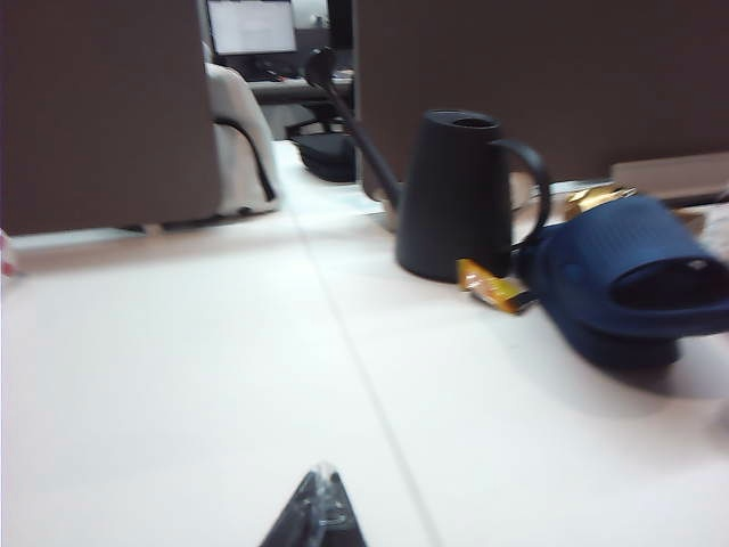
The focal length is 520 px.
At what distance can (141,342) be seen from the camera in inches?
18.55

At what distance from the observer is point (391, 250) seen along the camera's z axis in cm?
67.3

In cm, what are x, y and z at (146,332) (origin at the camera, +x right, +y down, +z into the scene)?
(-21.1, 5.7, 48.9)

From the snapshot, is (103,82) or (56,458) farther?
(103,82)

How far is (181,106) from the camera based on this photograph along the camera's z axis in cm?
67.0

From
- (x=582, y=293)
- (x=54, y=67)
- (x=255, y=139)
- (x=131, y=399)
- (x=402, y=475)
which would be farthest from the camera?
(x=255, y=139)

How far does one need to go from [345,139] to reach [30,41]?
1.787 ft

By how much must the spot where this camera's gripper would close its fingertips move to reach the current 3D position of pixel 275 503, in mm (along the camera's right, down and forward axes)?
(-47, 97, 207)

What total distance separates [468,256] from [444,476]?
0.948 ft

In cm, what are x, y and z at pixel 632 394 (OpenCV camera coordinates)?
(19.6, 9.2, 39.1)

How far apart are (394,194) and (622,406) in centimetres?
38.4

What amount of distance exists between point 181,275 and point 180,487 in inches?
13.33

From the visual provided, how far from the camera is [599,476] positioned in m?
0.318

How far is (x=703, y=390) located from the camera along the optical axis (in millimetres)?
393

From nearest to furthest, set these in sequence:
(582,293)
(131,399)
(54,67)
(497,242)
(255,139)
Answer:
(131,399) < (582,293) < (497,242) < (54,67) < (255,139)

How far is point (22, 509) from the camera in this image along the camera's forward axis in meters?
0.299

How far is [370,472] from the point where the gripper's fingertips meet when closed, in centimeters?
24.4

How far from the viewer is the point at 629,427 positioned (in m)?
0.357

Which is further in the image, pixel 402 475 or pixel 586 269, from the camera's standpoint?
pixel 586 269

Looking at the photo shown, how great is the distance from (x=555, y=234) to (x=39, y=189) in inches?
24.67

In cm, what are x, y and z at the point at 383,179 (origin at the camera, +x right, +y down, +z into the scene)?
(1.6, -12.1, 67.7)

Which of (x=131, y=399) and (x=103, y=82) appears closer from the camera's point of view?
(x=131, y=399)

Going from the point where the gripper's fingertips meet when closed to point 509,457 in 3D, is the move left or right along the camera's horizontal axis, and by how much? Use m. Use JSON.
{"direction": "right", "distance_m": 0.098}

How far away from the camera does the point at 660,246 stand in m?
0.390

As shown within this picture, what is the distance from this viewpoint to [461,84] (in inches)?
29.51

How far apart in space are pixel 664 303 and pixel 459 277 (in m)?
0.214

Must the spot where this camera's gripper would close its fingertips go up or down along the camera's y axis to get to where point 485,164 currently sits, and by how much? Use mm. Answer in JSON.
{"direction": "up", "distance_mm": 149}
